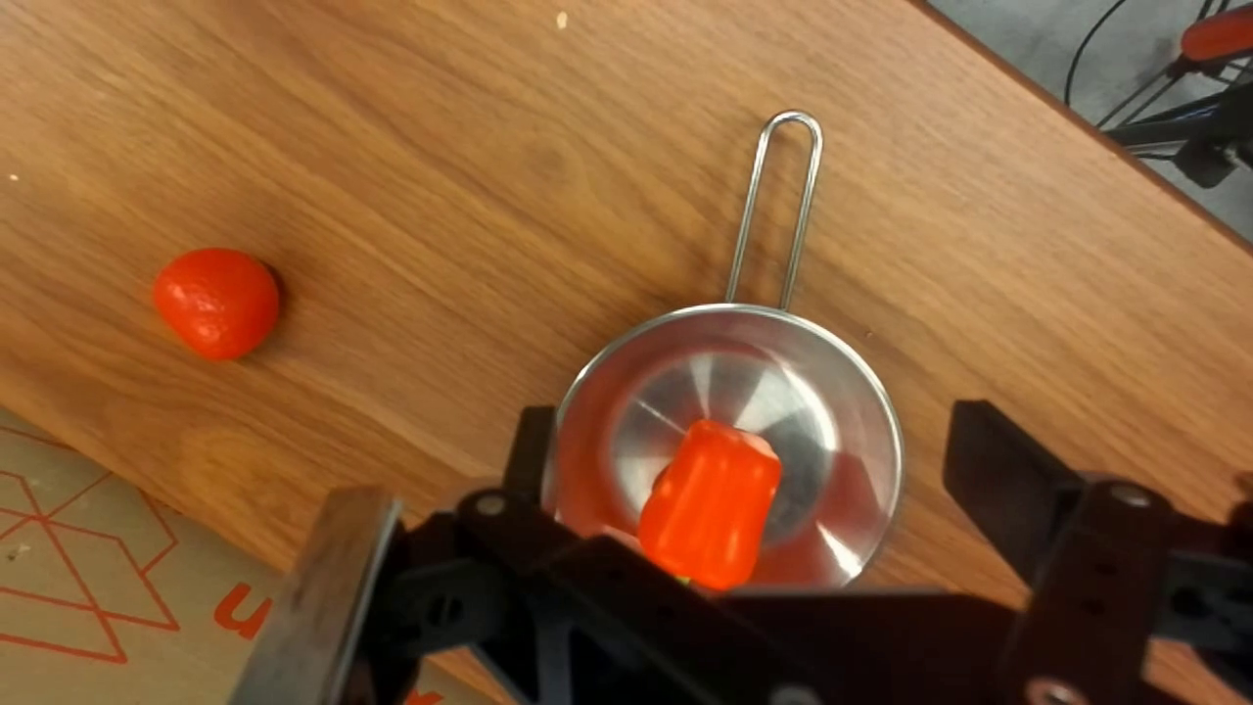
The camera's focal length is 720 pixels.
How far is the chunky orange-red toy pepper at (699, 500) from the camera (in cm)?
25.7
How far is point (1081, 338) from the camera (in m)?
0.280
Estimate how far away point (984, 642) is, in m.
0.087
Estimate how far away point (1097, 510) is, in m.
0.112
